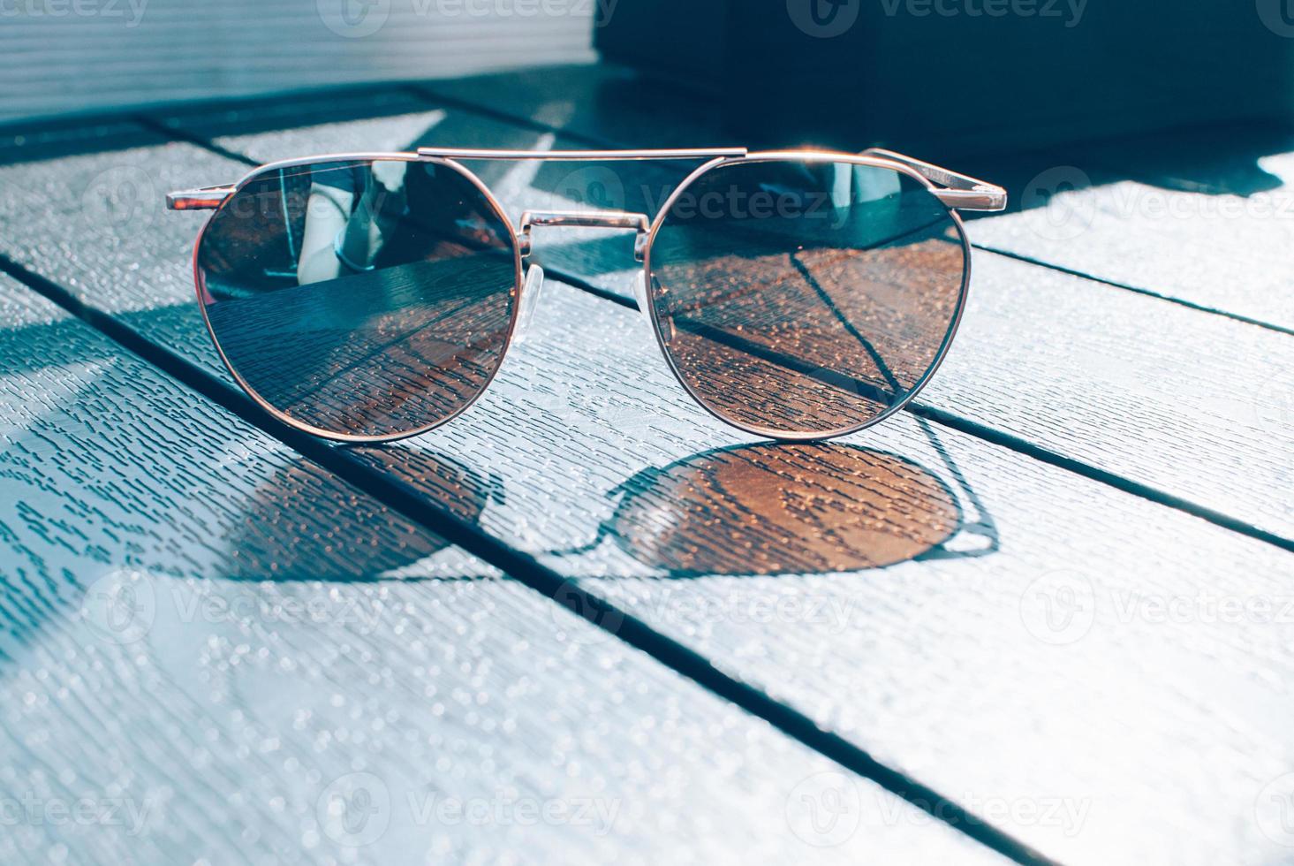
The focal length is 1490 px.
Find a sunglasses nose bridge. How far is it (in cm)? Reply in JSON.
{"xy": [585, 223], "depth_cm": 24.9}
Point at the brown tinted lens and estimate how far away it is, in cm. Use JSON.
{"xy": [361, 292], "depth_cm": 24.9}
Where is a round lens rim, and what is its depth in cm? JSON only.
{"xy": [359, 158], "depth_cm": 24.5}
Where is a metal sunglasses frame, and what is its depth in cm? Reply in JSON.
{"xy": [612, 219], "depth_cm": 25.1}
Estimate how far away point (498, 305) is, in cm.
24.9
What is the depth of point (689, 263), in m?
0.266
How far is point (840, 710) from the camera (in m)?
0.184
